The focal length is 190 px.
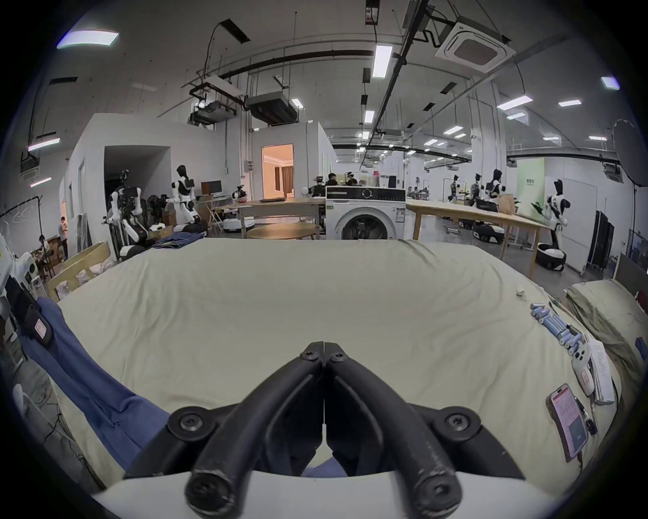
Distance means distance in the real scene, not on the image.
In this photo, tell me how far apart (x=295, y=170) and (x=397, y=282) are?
6.254 metres

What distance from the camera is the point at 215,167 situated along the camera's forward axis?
4.981 metres

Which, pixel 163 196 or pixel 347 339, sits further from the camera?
pixel 163 196

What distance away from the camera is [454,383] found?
0.213 meters

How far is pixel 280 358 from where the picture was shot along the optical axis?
0.289 meters

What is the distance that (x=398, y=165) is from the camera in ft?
22.485

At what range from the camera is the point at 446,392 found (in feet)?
0.666

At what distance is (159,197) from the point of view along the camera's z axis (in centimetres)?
368.1

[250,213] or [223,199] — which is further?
[223,199]

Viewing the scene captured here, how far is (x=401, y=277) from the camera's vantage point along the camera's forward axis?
556mm

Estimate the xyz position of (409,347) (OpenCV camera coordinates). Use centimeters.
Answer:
(15.4, 15.8, 30.0)

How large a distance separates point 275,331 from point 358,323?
0.168 m

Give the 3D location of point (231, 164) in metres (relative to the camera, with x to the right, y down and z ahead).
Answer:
(-2.986, -3.076, 5.239)

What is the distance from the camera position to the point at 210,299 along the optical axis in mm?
447

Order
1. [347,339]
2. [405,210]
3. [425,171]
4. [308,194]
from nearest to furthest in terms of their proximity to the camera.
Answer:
[347,339], [405,210], [308,194], [425,171]

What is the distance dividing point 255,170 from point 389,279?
6.710 metres

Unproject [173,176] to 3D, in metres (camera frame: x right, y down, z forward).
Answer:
(-3.816, -2.114, 3.587)

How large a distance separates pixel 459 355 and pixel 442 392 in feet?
0.302

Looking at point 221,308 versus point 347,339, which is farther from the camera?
point 221,308

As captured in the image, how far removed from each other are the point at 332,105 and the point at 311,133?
321.0cm

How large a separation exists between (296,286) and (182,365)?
348mm

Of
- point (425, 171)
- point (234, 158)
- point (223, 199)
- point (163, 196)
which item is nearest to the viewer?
point (163, 196)

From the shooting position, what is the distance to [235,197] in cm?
343.5
